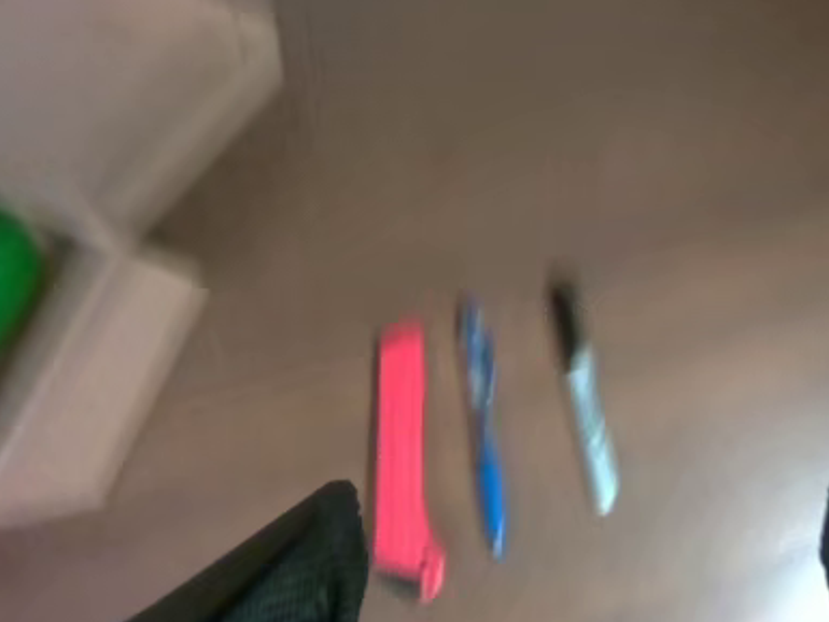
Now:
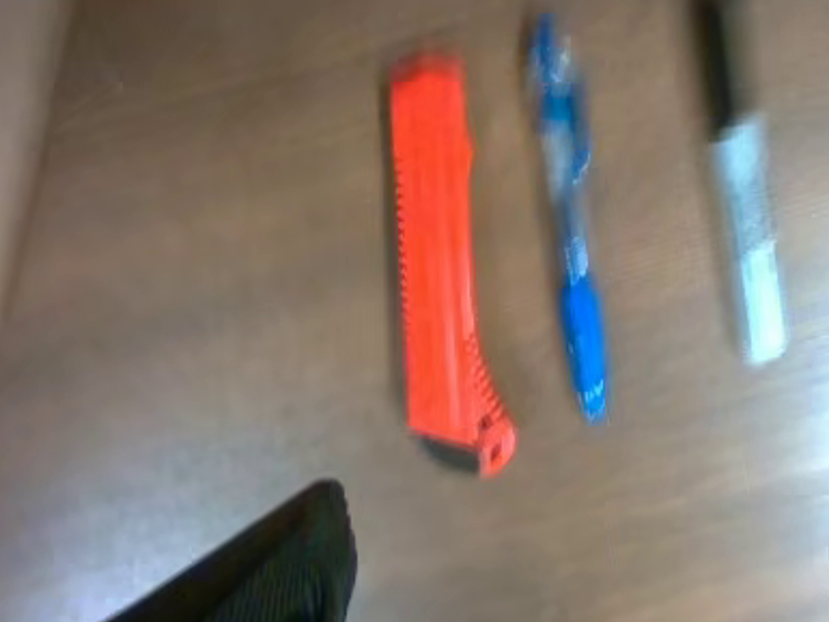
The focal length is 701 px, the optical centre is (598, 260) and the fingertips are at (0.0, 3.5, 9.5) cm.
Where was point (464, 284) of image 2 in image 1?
[417, 461]
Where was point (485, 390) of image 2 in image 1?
[427, 534]
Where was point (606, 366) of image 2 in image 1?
[504, 519]
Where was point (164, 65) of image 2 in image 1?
[249, 339]
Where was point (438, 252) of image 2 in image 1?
[402, 438]
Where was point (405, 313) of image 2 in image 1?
[379, 481]
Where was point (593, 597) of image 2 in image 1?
out of view
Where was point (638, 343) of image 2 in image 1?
[526, 507]
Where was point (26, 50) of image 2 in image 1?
[166, 329]
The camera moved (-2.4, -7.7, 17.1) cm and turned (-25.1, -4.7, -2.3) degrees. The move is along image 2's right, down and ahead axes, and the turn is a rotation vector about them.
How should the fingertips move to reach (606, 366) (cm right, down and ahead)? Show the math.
In image 1: (504, 519)
Lens distortion: small
Corrected for the turn = (504, 519) rotated by (25.1, 4.7, 2.3) degrees = (563, 198)
Disparity in y = 198 - 366 = -168 px
Pixels from centre = 198 - 260 = -62 px
Depth = (focal length · move down - pixels from centre · move ahead) / disparity = (701 · (-7.7) - (-62) · 17.1) / (-168) = (-5397.7 - (-1060.2)) / (-168) = -4337.5 / (-168) = 25.8 cm
Right of the camera = (x - centre x) · depth / focal length = (606 - 598) · 25.8 / 701 = 0.3 cm
Down from the camera = (y - centre y) · depth / focal length = (366 - 260) · 25.8 / 701 = 3.9 cm
Offset = (right, down, depth) - fingertips = (0.3, 3.9, 25.8) - (0.0, 3.5, 9.5) = (0.3, 0.4, 16.3) cm
If I closed now, would that point be between the fingertips? no
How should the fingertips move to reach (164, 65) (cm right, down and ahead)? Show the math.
In image 1: (249, 339)
Lens distortion: small
Corrected for the turn = (249, 339) rotated by (25.1, 4.7, 2.3) degrees = (306, 12)
Disparity in x = 306 - 164 = 142 px
Pixels from centre = 306 - 598 = -292 px
Depth = (focal length · move right - pixels from centre · move ahead) / disparity = (701 · (-2.4) - (-292) · 17.1) / 142 = (-1682.4 - (-4993.2)) / 142 = 3310.8 / 142 = 23.3 cm
Right of the camera ≈ -14.6 cm
Down from the camera ≈ -6.5 cm
Offset = (right, down, depth) - fingertips = (-14.6, -6.5, 23.3) - (0.0, 3.5, 9.5) = (-14.6, -10.0, 13.8) cm
If I closed now, would that point be between the fingertips? no
